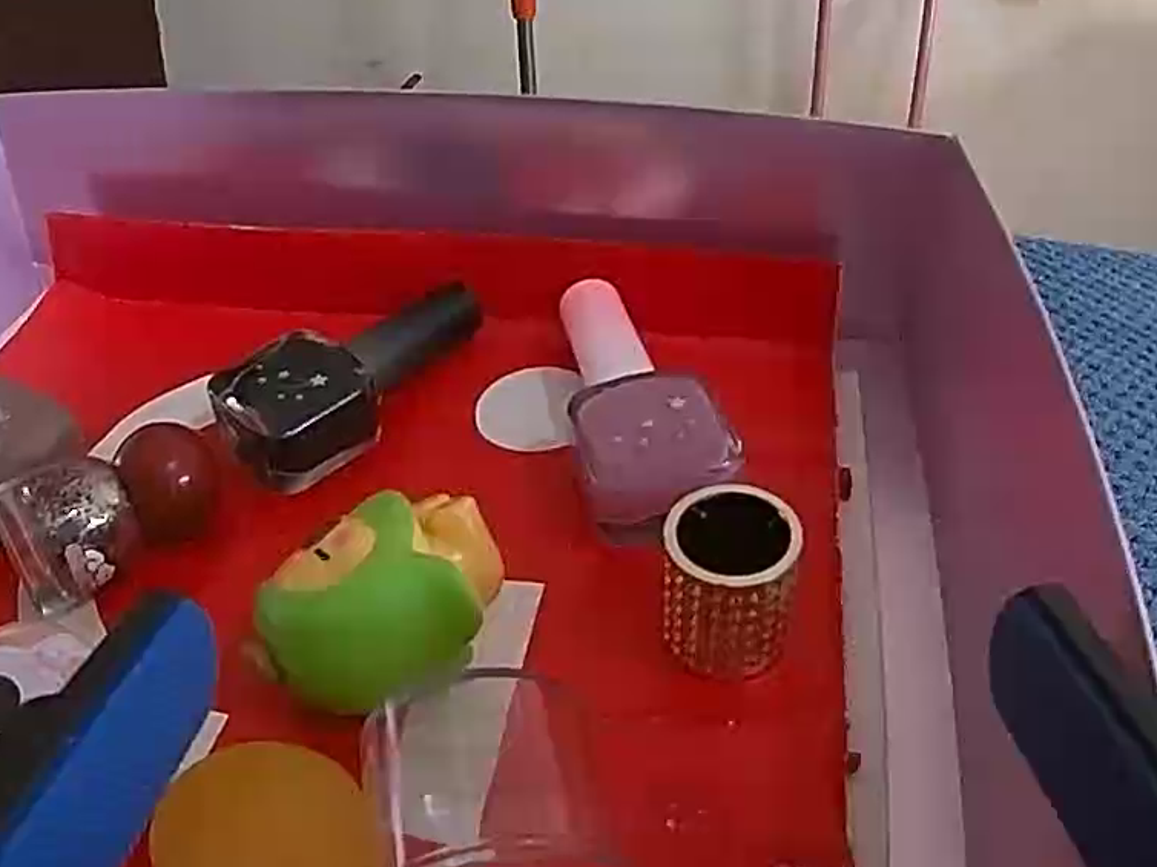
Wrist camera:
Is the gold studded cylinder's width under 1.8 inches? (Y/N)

Y

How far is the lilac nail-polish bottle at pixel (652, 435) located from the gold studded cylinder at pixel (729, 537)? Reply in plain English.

~1.4 inches

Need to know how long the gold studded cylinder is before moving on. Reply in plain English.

It comes to about 1.5 inches.

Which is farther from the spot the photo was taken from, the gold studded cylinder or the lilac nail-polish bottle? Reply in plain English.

The lilac nail-polish bottle.

